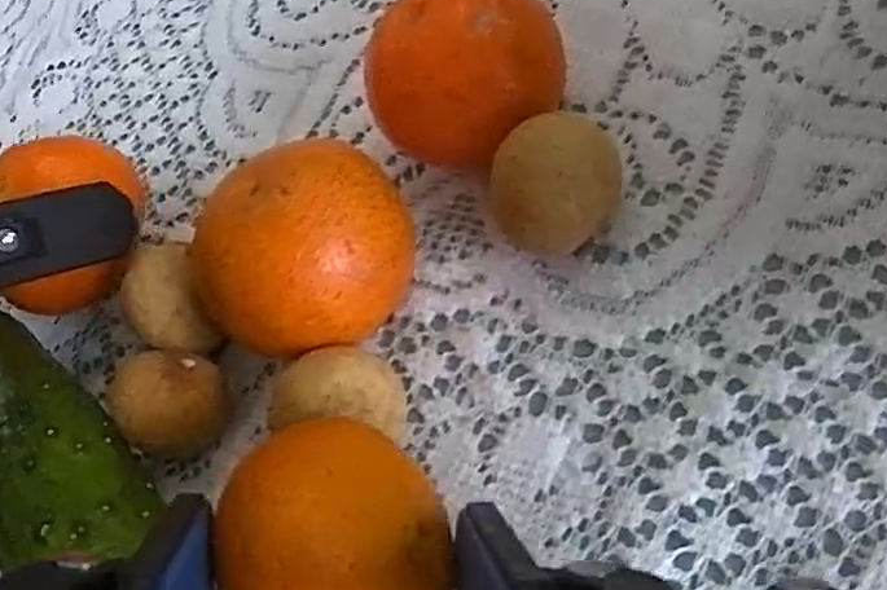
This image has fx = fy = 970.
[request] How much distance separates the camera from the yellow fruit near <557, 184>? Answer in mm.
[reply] Its depth is about 181 mm.
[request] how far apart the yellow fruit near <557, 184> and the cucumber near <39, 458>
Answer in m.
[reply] About 0.118 m apart.
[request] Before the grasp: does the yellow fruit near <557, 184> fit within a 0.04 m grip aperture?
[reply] Yes
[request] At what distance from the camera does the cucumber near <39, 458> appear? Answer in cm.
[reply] That's 19.4 cm.
